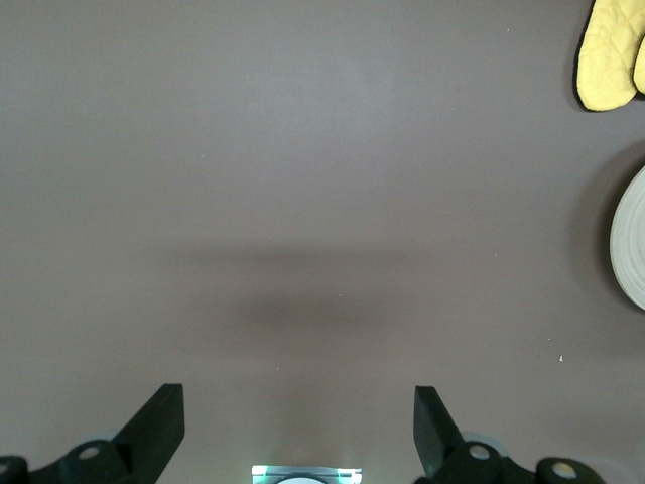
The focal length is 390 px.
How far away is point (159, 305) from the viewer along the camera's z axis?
61.8 cm

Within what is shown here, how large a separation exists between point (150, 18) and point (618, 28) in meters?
0.640

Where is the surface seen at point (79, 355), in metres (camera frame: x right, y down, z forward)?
(-0.404, 0.179, 0.635)

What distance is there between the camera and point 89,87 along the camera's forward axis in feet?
1.782

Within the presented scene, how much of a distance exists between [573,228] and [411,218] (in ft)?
0.851

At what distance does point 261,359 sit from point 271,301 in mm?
103

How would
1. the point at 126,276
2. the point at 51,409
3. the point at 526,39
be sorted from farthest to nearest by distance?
the point at 51,409
the point at 126,276
the point at 526,39

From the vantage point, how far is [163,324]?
2.053 feet

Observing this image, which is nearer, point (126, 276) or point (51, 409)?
point (126, 276)

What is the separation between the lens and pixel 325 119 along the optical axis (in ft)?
1.843

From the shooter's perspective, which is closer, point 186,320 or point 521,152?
point 521,152

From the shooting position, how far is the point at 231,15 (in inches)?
20.77

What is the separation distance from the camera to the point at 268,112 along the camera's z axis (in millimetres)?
557

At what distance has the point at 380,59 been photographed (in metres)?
0.546

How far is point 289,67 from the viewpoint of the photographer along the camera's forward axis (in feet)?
1.786

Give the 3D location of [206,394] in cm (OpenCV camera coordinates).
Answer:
(-20.2, 25.1, 65.7)

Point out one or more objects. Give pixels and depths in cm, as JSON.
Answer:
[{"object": "mitt", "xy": [609, 50], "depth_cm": 54.1}]

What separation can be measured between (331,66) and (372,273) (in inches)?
12.25
